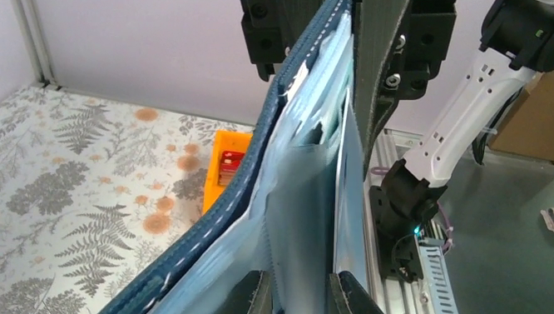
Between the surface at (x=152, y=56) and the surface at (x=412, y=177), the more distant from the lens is the surface at (x=152, y=56).
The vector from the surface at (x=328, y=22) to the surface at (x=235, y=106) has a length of 0.776 m.
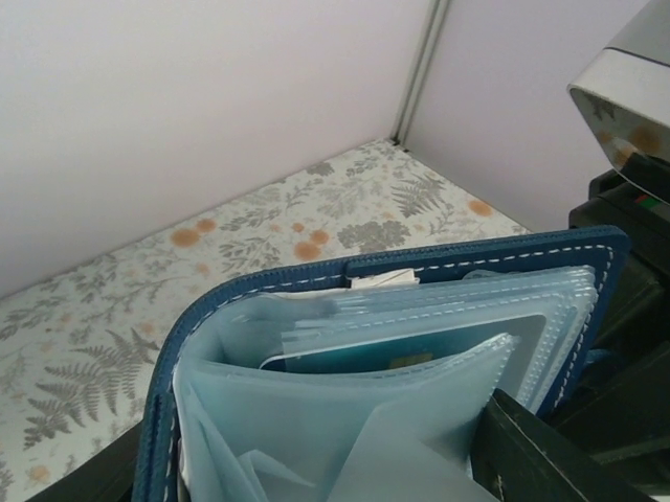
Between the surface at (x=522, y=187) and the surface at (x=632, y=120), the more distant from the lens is the surface at (x=522, y=187).
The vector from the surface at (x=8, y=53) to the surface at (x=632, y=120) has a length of 0.492 m.
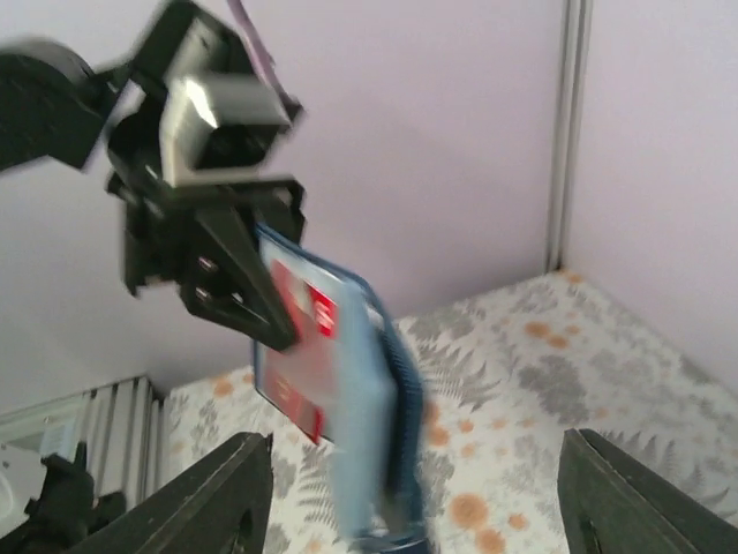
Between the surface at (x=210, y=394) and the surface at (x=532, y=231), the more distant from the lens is the surface at (x=532, y=231).
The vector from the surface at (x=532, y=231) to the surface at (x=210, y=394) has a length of 0.594 m.
